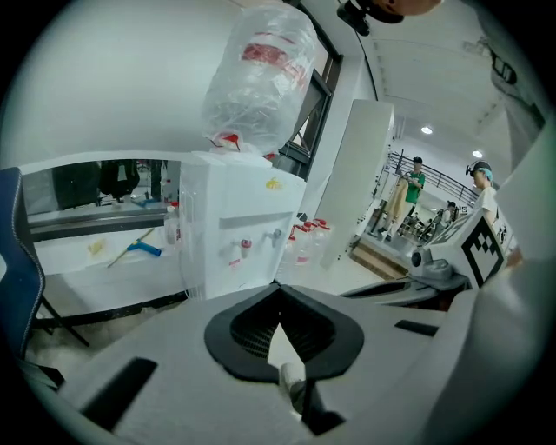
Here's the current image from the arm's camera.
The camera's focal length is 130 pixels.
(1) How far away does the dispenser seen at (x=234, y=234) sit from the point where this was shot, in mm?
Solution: Roughly 312 millimetres from the viewpoint.
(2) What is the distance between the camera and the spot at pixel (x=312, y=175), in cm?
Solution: Approximately 140.9 centimetres.
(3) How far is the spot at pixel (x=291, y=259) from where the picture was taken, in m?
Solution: About 0.894 metres from the camera.
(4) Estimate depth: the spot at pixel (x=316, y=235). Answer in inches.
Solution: Looks like 44.9 inches.
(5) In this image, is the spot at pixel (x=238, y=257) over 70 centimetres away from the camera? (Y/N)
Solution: N
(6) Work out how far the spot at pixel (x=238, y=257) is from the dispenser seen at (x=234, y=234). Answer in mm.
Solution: The distance is about 91 millimetres.
